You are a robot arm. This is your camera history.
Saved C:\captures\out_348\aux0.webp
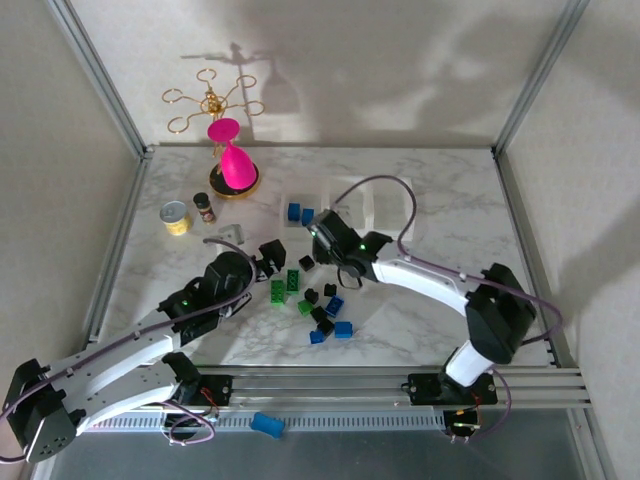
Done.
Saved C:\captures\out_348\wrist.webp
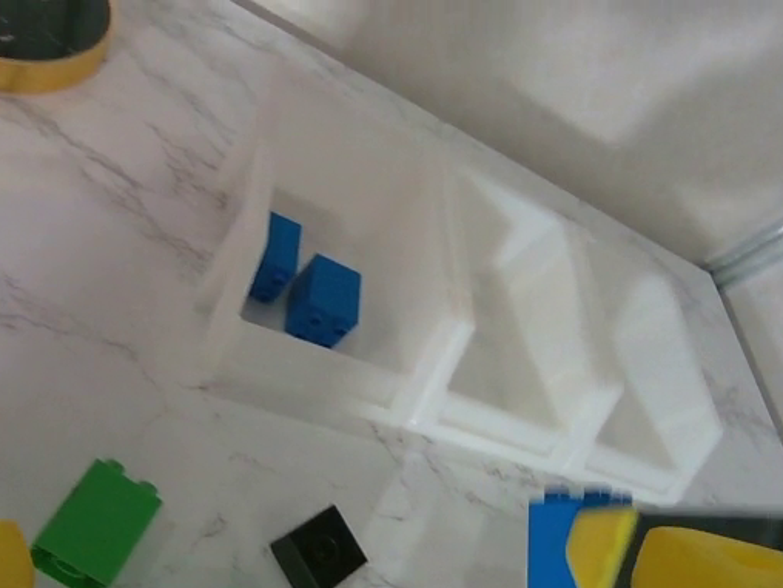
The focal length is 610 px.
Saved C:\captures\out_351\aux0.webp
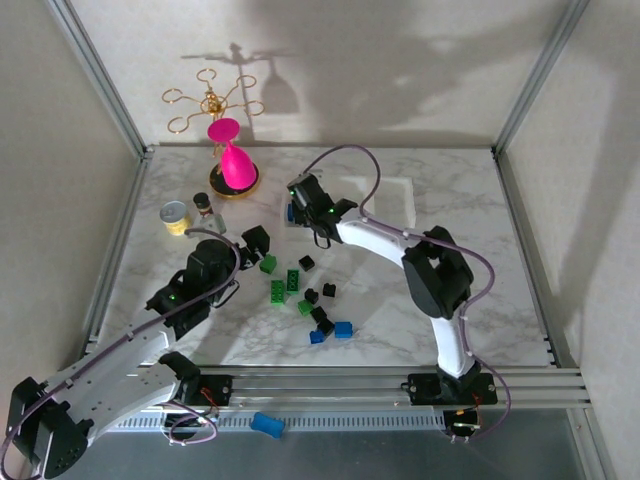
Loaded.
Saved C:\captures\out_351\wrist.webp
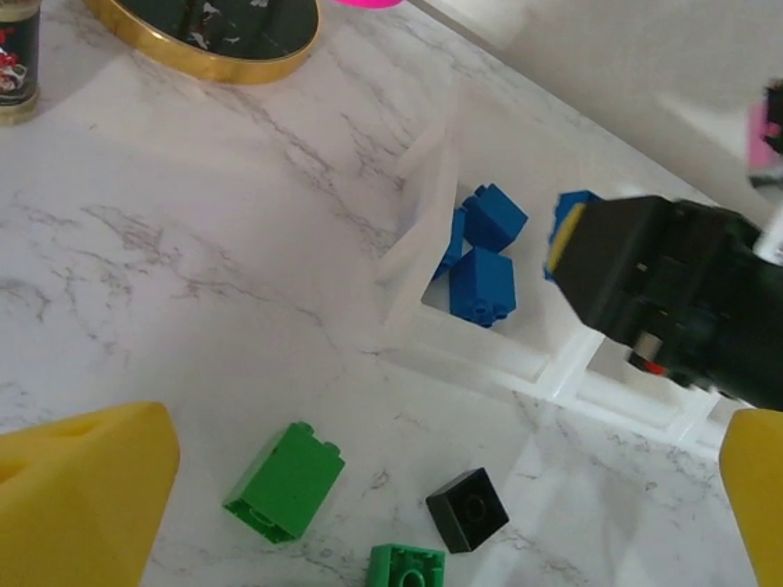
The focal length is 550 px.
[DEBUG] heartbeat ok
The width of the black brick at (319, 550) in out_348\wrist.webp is 4 cm.
